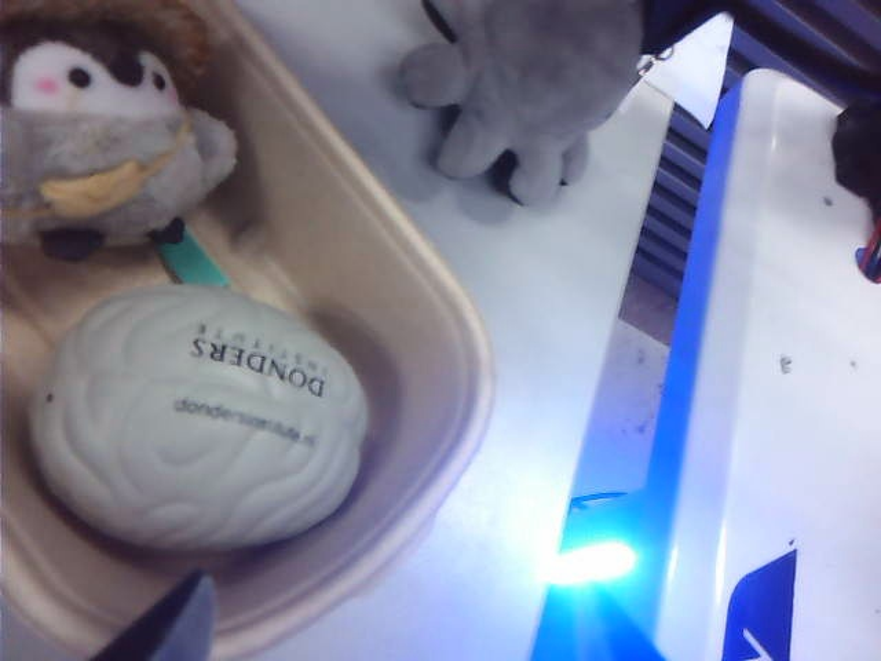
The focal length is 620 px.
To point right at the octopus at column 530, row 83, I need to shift 3.3 cm right and 5.1 cm up.
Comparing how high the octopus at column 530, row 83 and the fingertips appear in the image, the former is higher.
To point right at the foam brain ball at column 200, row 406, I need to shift 4.2 cm left and 0.4 cm up.
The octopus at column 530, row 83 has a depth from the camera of 20.5 cm.
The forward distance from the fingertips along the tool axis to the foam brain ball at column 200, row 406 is 3.9 cm.
